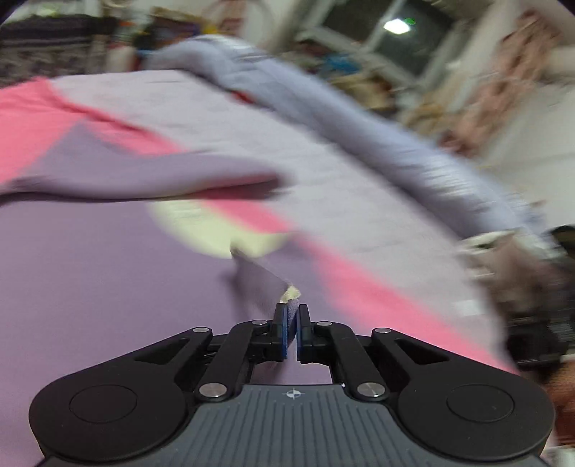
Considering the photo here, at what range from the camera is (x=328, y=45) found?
214.8 cm

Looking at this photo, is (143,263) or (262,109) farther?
(262,109)

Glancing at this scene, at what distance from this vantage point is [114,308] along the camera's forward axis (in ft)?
0.430

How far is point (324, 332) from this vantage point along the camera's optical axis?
0.319 feet

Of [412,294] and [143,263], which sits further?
[412,294]

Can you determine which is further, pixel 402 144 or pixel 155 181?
pixel 402 144

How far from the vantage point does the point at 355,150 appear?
0.750 metres

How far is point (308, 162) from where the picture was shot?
0.538 metres

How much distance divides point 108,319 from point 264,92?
76.1cm

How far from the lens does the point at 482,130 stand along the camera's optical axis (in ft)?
4.848

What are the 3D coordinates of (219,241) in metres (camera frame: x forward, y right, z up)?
(0.233, -0.065, 0.007)

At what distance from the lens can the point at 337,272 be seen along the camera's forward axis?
30.5 cm

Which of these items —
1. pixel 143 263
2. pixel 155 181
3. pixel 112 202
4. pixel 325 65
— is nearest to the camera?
pixel 143 263

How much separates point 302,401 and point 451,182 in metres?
0.846

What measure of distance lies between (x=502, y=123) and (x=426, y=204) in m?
1.649

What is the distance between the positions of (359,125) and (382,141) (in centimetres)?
8.3

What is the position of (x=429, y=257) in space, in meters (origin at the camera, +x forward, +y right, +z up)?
(0.509, 0.284, -0.018)

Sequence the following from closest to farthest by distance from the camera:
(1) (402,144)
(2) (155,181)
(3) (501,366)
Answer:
(2) (155,181)
(3) (501,366)
(1) (402,144)

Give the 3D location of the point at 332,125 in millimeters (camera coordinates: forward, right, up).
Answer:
(723, 118, 359)

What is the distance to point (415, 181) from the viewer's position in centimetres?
73.2

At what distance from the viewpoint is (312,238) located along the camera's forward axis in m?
0.336

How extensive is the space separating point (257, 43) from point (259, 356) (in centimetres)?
239.4

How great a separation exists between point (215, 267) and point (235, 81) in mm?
711
